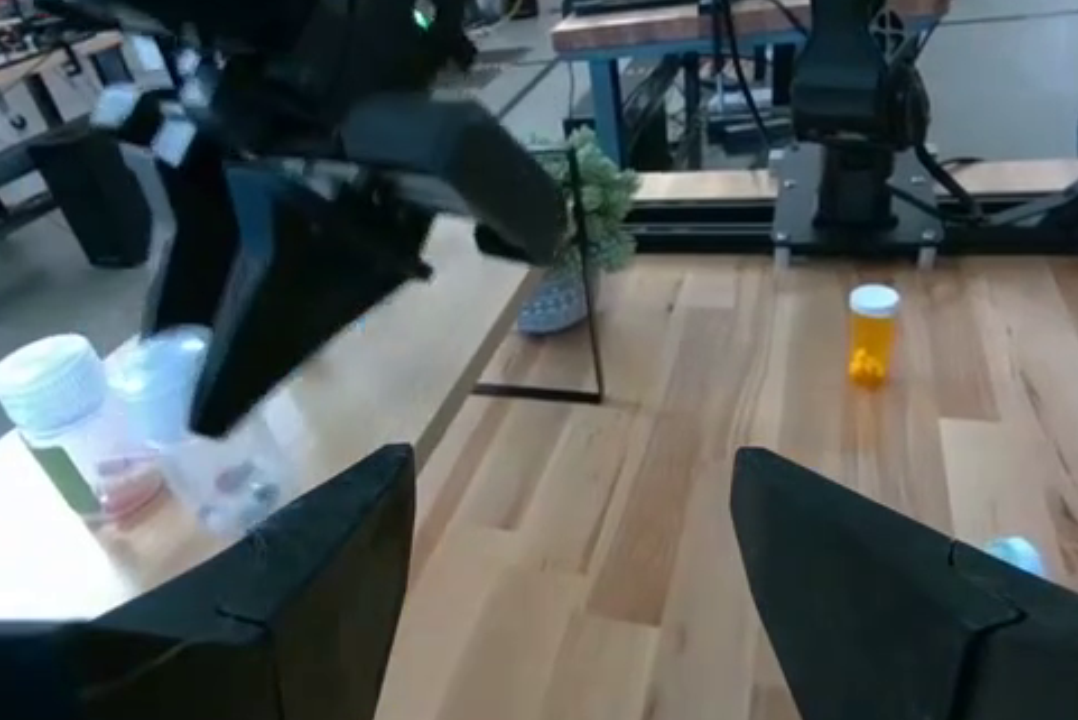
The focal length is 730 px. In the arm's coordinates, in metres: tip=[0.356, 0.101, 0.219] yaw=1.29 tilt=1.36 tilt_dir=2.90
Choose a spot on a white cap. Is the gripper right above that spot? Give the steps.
White cap: pixel (48, 380)
Where the gripper would land: below the image
Gap right in the image ~ -0.171 m
Gap up in the image ~ 0.110 m
Image right, in the arm's axes = (cos(yaw), sin(yaw)) = (cos(1.29), sin(1.29)) = (0.277, 0.961)
Image up, in the arm's axes = (-sin(yaw), cos(yaw)) = (-0.961, 0.277)
Move = gap right * image right + gap up * image up = -0.171 * (0.277, 0.961) + 0.110 * (-0.961, 0.277) = (-0.153, -0.134) m
Target = tip + move = (0.356, 0.101) + (-0.153, -0.134) = (0.203, -0.033) m
Distance to move = sqrt((-0.153)**2 + (-0.134)**2) = 0.203 m
Lined up (within 0.02 m)? 0.203 >= 0.02, so no
